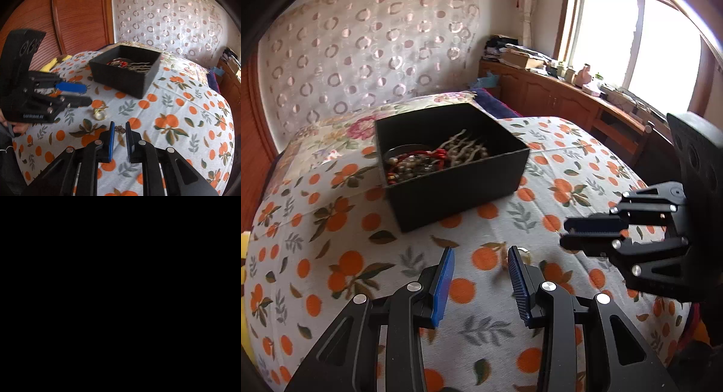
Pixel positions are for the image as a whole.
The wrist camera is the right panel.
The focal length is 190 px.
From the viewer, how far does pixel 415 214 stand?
143 millimetres

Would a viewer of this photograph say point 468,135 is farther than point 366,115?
No

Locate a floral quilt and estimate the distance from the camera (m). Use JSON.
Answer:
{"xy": [330, 133], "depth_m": 0.751}

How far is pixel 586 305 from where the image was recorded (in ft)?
0.221

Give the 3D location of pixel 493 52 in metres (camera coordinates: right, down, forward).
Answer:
(0.137, -1.695, 1.546)

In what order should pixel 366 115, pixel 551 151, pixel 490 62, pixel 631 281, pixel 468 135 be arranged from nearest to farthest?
pixel 631 281 → pixel 468 135 → pixel 551 151 → pixel 366 115 → pixel 490 62

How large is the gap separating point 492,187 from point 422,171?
7.1cm

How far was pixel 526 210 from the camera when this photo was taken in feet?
0.614

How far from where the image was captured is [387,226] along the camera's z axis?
0.157 metres

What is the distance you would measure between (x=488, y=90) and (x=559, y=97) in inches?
29.22

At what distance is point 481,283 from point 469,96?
4.399 ft

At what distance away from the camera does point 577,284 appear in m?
0.138

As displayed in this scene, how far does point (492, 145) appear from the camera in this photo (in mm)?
204

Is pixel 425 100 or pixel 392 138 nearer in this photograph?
pixel 392 138

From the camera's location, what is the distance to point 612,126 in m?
0.935

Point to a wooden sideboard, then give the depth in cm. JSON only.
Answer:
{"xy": [558, 96], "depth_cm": 118.4}

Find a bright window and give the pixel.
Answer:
(633, 45)

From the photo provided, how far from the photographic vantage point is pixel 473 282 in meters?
0.134

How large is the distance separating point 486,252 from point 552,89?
152.6cm

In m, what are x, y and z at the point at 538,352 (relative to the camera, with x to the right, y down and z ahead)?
(0.042, 0.108, 0.100)
